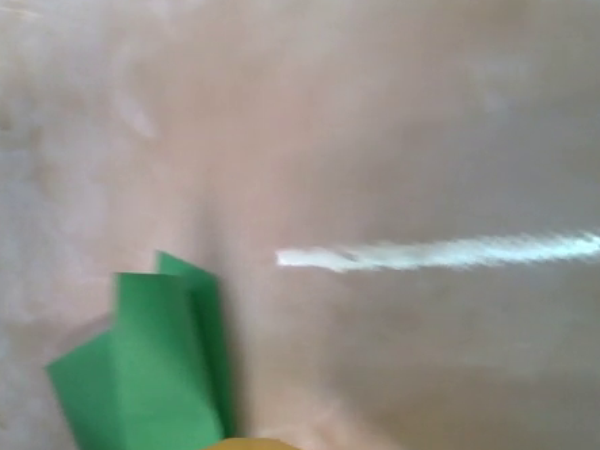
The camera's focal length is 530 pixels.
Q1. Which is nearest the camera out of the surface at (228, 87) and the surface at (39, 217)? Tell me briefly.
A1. The surface at (228, 87), by the look of it.

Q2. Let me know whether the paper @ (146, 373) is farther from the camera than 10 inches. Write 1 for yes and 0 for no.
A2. 0

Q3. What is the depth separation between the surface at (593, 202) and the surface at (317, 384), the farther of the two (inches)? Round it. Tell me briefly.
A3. Close to 1 inch.

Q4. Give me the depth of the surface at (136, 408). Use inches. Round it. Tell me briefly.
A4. Looks like 4 inches.

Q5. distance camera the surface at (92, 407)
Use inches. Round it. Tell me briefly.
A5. 6 inches from the camera.

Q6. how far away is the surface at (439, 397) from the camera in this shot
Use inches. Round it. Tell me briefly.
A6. Depth: 4 inches.

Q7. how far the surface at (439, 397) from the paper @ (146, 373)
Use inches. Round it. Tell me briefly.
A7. Roughly 2 inches in a straight line.

